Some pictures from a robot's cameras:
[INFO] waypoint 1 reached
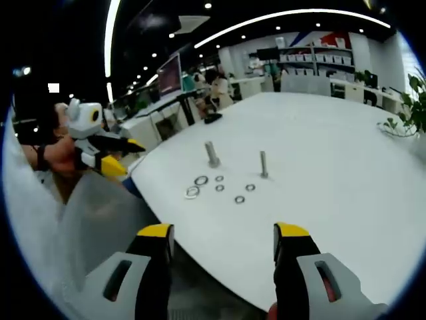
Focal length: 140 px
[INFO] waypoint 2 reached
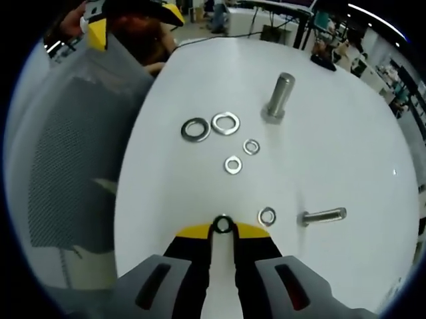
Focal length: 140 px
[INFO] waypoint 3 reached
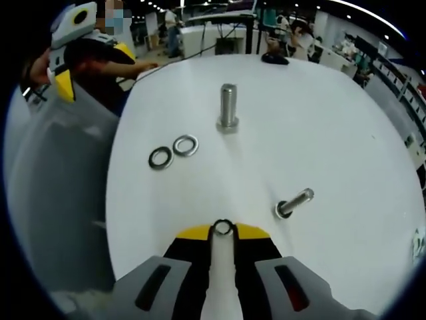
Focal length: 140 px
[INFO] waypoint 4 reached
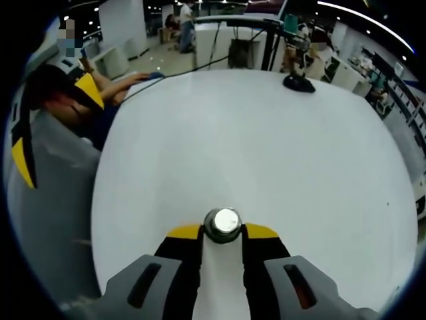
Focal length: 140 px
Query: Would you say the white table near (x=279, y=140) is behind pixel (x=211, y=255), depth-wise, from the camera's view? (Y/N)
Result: Y
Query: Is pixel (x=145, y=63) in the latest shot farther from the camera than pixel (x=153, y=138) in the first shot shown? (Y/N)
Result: Y
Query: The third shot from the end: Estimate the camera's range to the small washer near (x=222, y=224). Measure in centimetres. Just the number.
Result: 12.4
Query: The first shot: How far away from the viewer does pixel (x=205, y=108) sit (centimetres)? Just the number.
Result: 224.8
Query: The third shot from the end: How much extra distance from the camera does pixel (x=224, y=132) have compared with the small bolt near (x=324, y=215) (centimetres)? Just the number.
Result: 7.9
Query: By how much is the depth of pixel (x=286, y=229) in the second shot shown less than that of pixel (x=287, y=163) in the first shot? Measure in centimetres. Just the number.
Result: 18.4
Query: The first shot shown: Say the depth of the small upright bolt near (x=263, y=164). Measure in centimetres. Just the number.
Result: 27.0
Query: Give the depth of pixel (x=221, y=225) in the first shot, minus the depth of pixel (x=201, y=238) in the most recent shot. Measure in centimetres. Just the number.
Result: 12.8
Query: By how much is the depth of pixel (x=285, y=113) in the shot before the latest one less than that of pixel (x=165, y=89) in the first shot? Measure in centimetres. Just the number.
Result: 61.8
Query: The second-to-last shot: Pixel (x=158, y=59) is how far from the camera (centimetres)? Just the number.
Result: 283.5
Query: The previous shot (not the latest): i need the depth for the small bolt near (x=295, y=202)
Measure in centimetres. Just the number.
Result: 10.0
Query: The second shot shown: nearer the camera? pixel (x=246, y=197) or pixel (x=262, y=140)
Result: pixel (x=246, y=197)
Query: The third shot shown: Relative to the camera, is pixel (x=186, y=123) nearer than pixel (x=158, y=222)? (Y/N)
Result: N
